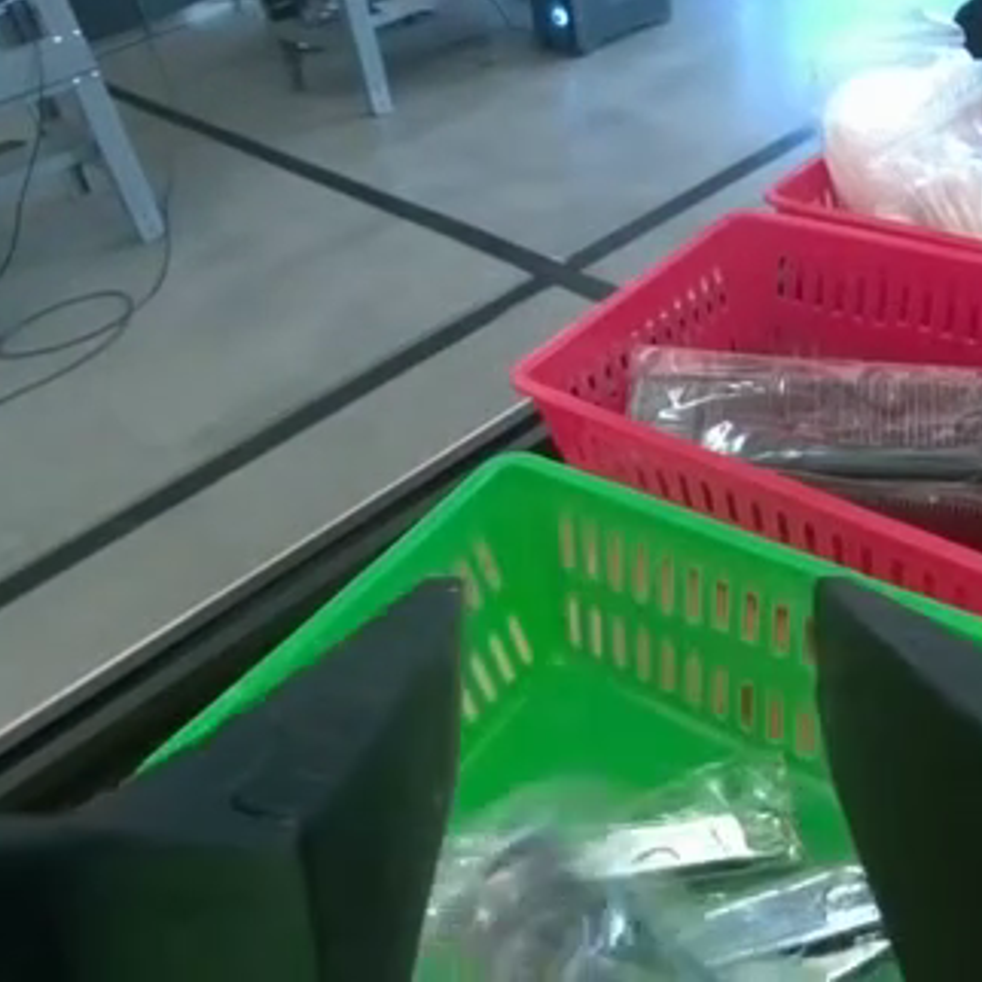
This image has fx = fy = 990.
Q: Is the tool tip left of the red tray at pixel (779,285)? True or false?
A: true
Q: How far must you still advance to be level with the red tray at pixel (779,285)?
A: 22.2 centimetres
